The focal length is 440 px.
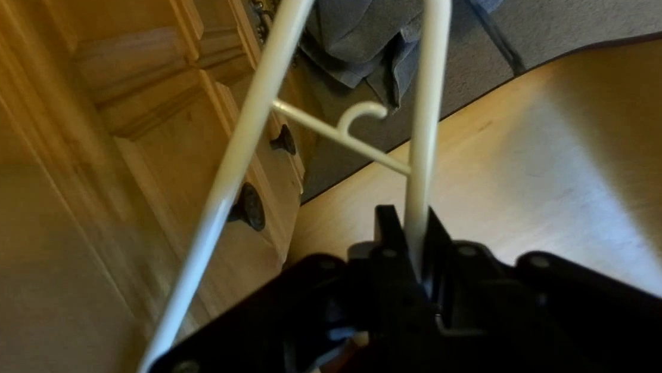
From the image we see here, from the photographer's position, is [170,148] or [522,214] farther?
[522,214]

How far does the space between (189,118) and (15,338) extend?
0.140 metres

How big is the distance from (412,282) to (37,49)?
5.47 inches

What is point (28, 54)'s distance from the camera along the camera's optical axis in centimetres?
14.1

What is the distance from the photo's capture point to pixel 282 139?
1.355ft

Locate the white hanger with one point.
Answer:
(242, 143)

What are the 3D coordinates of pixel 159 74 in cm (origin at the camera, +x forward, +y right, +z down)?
(24.9, -9.8, -6.4)

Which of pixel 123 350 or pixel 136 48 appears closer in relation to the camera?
pixel 123 350

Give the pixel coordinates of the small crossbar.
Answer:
(373, 154)

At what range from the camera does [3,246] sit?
161 mm

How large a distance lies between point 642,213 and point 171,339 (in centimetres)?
54.3

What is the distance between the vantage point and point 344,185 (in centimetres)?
51.8

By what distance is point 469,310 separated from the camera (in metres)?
0.108

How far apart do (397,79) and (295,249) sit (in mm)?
403

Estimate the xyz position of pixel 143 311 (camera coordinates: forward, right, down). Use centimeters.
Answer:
(17.7, -7.6, 5.0)

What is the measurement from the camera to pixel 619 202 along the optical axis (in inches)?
20.20

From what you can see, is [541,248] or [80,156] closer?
[80,156]

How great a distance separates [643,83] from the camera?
15.09 inches

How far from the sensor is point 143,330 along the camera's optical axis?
179 millimetres
